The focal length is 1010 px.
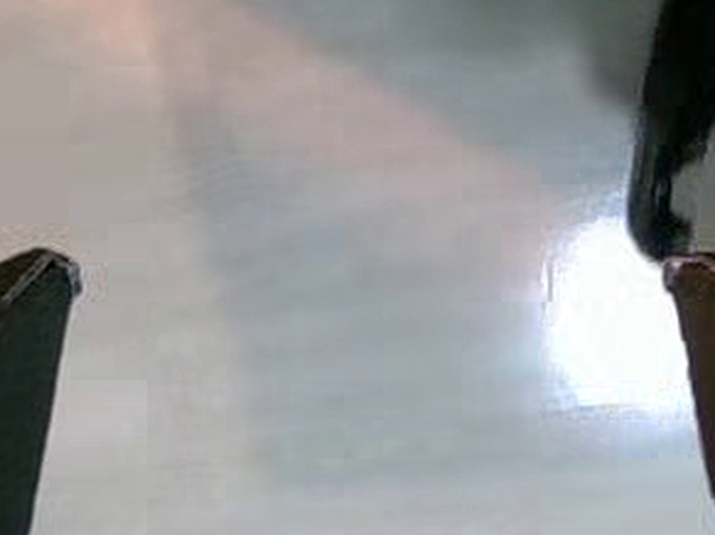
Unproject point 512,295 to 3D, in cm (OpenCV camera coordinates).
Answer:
(10.1, 1.7, 66.8)

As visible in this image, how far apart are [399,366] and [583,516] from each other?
16.0 cm

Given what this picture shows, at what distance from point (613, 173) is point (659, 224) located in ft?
0.142

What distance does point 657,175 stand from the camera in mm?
607

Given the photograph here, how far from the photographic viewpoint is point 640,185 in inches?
24.68

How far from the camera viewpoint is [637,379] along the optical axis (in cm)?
67.4

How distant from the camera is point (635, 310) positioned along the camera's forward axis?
26.04 inches

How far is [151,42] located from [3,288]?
605 mm

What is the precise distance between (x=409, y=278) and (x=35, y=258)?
580 mm

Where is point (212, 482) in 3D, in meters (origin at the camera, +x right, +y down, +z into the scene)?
(-0.106, 0.155, 0.741)

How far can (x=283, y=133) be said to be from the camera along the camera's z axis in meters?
0.669

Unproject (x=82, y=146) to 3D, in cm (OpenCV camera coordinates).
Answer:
(-19.4, -8.6, 69.5)

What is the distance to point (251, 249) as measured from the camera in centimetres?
69.2

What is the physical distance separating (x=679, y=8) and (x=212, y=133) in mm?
309

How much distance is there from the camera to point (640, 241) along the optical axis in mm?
646

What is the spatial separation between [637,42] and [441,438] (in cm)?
29.4

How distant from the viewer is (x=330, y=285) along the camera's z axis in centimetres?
69.1

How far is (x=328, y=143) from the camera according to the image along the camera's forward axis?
2.181 ft
